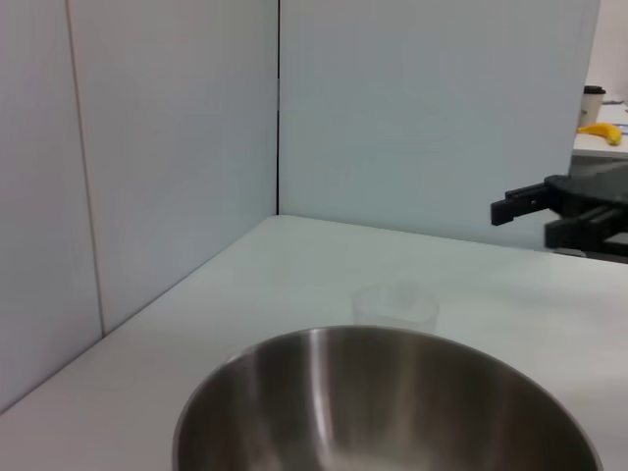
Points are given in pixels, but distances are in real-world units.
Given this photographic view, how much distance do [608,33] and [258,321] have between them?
6.917 feet

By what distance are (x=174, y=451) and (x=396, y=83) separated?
614mm

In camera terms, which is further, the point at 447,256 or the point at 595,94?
the point at 595,94

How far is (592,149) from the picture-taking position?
62.25 inches

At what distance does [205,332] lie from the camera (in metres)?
0.59

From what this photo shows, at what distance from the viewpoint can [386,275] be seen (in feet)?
2.35

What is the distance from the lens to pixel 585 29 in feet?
2.29

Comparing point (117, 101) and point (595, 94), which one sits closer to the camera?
point (117, 101)

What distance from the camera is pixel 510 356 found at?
55.6 centimetres

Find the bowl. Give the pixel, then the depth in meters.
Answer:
[392, 402], 0.408 meters

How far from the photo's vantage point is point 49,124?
468mm

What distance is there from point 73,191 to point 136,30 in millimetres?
161

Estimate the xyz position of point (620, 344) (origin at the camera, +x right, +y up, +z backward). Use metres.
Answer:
(0.300, -0.103, -0.579)

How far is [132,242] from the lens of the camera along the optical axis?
23.33 inches

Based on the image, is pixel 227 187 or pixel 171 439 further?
pixel 227 187

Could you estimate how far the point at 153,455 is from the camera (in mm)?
429

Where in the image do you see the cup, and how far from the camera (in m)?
[394, 305], 0.597 m

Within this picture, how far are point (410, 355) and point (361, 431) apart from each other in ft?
0.20

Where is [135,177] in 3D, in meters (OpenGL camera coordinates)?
(-0.165, 0.059, -0.579)
